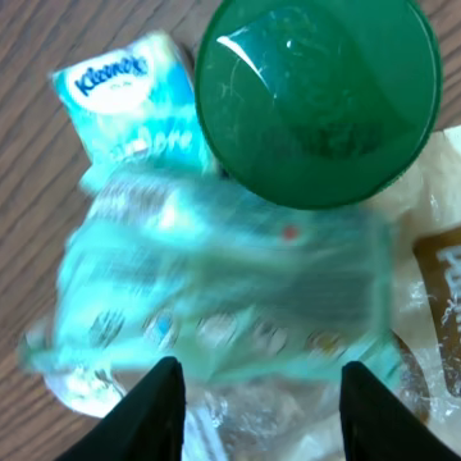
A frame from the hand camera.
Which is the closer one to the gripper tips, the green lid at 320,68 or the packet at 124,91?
The answer is the green lid.
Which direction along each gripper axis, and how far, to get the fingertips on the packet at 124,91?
It's 0.059 m left, 0.052 m up and 0.098 m forward.
